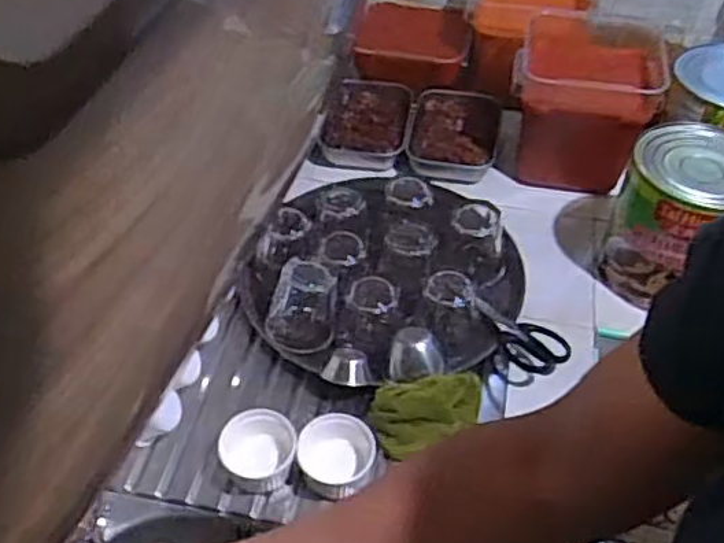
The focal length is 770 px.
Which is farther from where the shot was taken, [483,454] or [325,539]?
[325,539]

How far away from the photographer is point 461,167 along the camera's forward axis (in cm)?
108.3

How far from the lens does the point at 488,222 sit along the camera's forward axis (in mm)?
960

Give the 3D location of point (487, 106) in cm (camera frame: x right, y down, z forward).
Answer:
(19.4, -25.5, 119.4)

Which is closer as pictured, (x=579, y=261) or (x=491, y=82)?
(x=579, y=261)

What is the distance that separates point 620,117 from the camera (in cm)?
99.9

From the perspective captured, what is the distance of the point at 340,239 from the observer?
2.955ft

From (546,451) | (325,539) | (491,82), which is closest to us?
(546,451)

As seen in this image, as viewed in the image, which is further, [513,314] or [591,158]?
[591,158]

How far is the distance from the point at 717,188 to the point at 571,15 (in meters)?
0.384

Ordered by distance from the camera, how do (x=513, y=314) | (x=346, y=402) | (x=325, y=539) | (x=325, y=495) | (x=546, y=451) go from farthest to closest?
1. (x=513, y=314)
2. (x=346, y=402)
3. (x=325, y=495)
4. (x=325, y=539)
5. (x=546, y=451)

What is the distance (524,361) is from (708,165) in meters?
0.303

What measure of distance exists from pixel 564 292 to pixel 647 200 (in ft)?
0.522

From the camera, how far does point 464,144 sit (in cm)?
111.0

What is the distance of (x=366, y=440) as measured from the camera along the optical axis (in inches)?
31.13

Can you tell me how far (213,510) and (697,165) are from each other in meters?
0.648

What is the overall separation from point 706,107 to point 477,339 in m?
0.403

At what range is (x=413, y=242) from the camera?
36.43 inches

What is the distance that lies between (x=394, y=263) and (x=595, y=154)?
14.99 inches

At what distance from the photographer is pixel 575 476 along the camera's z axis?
0.473 metres

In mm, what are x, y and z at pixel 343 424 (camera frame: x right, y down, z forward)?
(-19, 158, 788)

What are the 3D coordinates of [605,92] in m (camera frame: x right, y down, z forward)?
(0.304, -0.223, 0.970)

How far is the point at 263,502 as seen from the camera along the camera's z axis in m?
0.775
